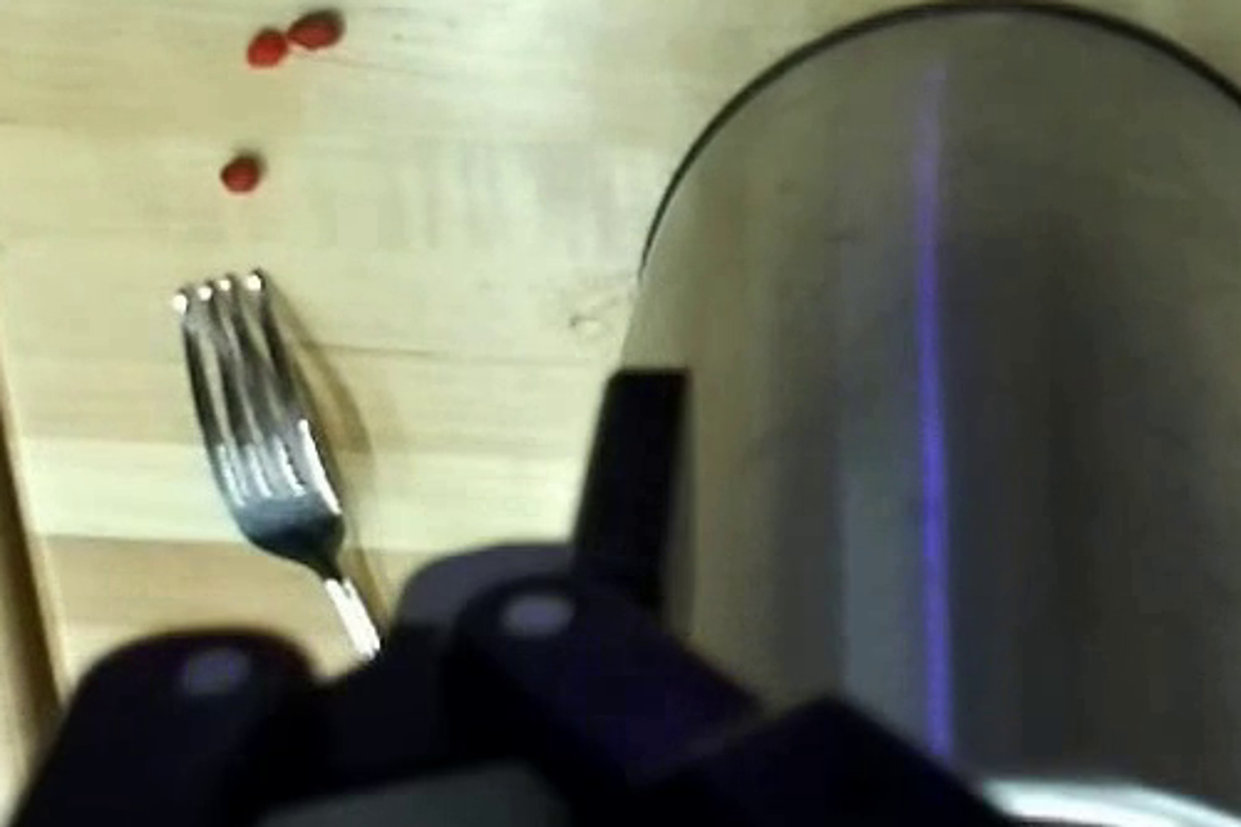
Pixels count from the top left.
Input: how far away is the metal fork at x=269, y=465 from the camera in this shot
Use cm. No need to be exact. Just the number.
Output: 41
